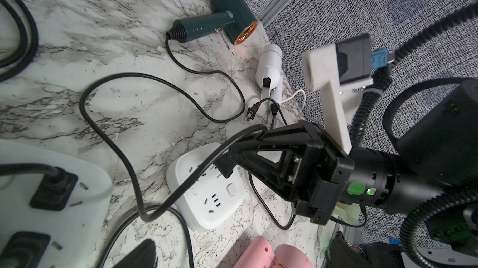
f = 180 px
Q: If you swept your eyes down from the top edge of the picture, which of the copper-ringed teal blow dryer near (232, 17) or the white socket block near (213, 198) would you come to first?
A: The copper-ringed teal blow dryer
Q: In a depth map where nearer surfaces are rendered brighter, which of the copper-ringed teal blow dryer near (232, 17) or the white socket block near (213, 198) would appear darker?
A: The copper-ringed teal blow dryer
